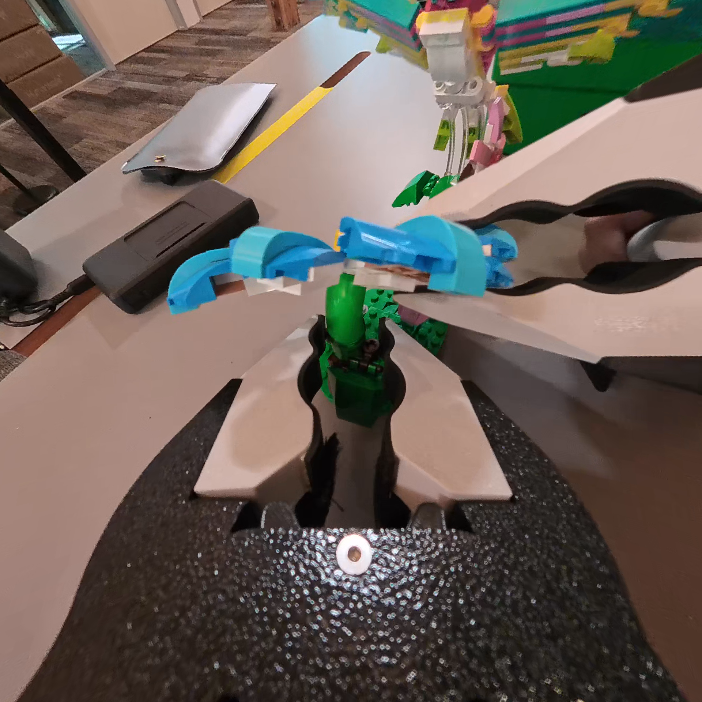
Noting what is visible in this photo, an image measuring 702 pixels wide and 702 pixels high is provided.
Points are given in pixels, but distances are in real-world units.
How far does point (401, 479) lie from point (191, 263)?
8.2cm

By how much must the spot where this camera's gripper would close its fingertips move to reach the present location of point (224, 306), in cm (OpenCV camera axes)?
(-9.2, -1.7, 6.1)

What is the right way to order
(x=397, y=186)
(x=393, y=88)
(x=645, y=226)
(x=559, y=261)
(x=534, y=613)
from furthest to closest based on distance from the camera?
(x=393, y=88) → (x=397, y=186) → (x=559, y=261) → (x=645, y=226) → (x=534, y=613)

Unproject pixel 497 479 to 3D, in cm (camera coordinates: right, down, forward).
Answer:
(3.3, 2.9, 6.6)

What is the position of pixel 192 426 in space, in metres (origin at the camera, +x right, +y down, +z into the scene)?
(-0.042, 0.020, 0.078)

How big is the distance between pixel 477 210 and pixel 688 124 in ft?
0.159

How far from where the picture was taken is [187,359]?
7.65 inches

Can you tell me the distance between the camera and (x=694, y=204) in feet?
0.255

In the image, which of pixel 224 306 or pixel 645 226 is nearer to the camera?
pixel 645 226

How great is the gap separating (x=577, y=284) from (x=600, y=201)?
0.023 metres

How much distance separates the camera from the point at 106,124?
2.116 m

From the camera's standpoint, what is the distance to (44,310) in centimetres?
23.1

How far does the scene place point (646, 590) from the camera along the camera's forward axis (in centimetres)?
11.4

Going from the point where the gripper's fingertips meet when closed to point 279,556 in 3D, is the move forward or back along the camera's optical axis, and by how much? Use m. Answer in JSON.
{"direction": "back", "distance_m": 0.103}

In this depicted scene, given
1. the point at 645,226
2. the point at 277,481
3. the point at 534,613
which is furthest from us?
the point at 645,226

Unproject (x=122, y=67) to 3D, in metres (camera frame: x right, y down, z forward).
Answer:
(-2.114, -2.628, 2.727)

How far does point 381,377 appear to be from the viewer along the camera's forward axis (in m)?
0.128

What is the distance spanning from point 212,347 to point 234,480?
0.494 ft

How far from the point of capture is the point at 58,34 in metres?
2.704

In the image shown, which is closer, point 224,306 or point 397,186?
point 224,306

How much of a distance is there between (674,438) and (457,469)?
0.481 ft

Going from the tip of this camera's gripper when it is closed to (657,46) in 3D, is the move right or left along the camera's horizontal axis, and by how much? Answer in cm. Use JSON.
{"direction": "right", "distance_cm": 17.9}

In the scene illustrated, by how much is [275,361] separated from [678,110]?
0.410ft

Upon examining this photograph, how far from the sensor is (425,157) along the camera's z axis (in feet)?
0.902

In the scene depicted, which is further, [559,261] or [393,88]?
[393,88]

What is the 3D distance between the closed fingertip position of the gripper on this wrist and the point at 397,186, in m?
0.173

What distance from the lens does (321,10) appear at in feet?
9.135
